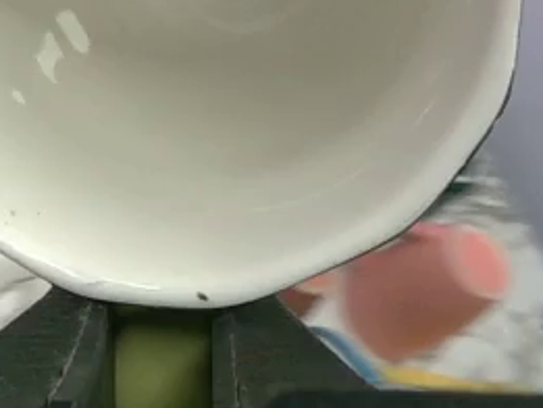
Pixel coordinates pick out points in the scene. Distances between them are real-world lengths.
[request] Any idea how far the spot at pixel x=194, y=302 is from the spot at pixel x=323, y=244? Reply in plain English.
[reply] roughly 18 mm
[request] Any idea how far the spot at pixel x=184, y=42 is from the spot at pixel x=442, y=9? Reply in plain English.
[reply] roughly 44 mm
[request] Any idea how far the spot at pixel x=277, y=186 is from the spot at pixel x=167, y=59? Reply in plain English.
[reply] roughly 31 mm
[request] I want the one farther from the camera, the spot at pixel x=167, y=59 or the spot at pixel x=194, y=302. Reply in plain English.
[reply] It's the spot at pixel x=167, y=59.
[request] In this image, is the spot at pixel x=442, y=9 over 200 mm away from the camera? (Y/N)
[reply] N
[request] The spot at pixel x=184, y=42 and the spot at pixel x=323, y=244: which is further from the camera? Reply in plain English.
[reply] The spot at pixel x=184, y=42, it's more distant.
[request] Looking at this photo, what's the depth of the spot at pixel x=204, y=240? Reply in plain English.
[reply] Depth: 112 mm.
